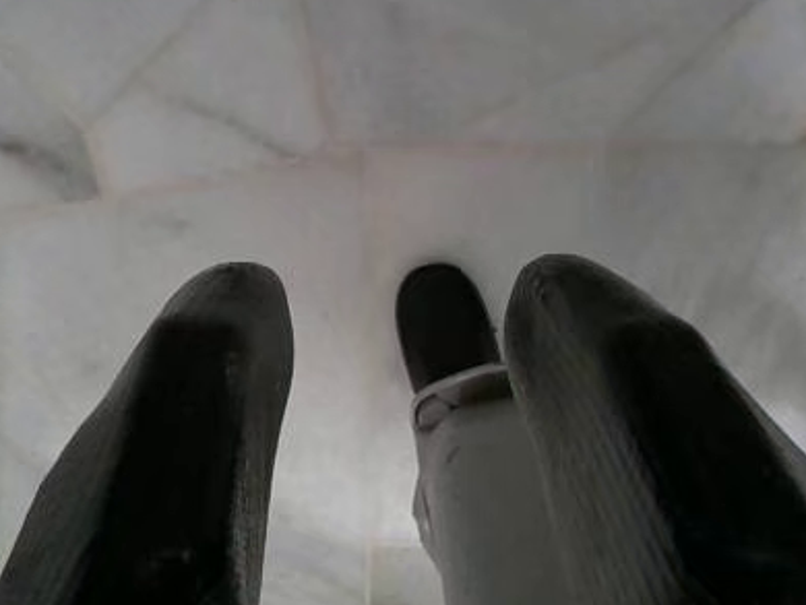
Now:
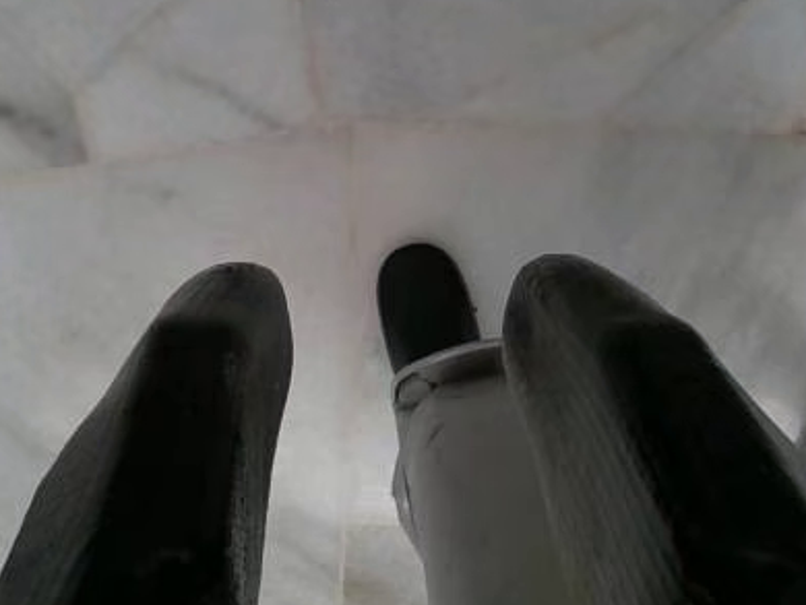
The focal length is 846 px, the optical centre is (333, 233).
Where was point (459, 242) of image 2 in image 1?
[475, 262]
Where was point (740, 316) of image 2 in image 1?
[755, 326]
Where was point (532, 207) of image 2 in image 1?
[544, 225]
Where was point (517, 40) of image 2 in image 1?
[523, 60]
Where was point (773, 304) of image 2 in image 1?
[787, 313]
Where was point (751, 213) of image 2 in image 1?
[761, 224]
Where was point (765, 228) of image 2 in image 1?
[775, 237]
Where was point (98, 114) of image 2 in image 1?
[108, 148]
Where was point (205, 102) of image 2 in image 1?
[216, 132]
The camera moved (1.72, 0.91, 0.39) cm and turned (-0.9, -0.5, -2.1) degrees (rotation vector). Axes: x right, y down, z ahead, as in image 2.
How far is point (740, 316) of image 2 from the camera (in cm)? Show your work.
In image 1: (755, 326)
Lens distortion: small
With the camera's turn undone = (755, 326) rotated by (0.9, 0.5, 2.1) degrees = (760, 329)
Parallax in x = 760 - 740 = 20 px
Pixels from centre = 760 - 333 = 427 px
Depth = (focal length × move right - pixels from centre × move ahead) / parallax = (846 × 1.72 - 427 × 0.39) / 20 = (1455.12 - 166.53) / 20 = 1288.59 / 20 = 64.4 cm
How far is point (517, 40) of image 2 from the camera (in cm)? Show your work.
In image 1: (523, 60)
Lens distortion: small
With the camera's turn undone = (523, 60) rotated by (0.9, 0.5, 2.1) degrees = (538, 53)
Parallax in x = 538 - 517 = 21 px
Pixels from centre = 538 - 333 = 205 px
Depth = (focal length × move right - pixels from centre × move ahead) / parallax = (846 × 1.72 - 205 × 0.39) / 21 = (1455.12 - 79.95) / 21 = 1375.17 / 21 = 65.5 cm
